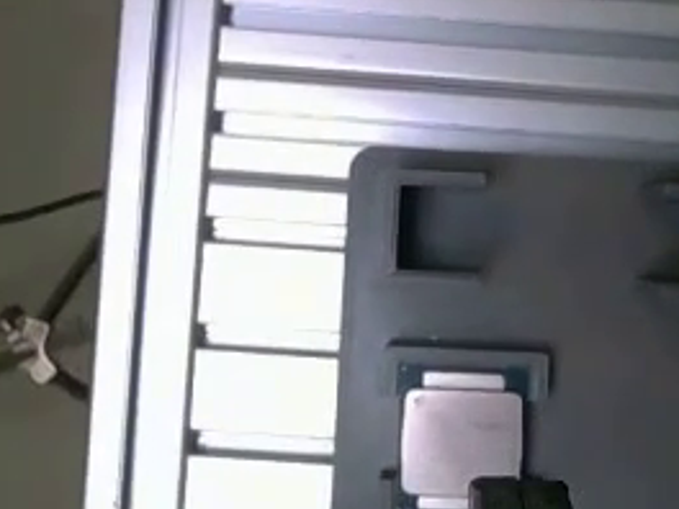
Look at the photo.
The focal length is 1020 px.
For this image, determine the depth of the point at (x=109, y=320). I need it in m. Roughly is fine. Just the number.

0.39

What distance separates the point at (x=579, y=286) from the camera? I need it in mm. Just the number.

368

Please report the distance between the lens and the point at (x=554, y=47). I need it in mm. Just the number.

372

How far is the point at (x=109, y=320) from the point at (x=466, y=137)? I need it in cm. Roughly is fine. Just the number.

15

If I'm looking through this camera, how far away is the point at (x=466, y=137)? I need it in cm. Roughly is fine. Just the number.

38

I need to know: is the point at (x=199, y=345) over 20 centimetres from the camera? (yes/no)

Yes

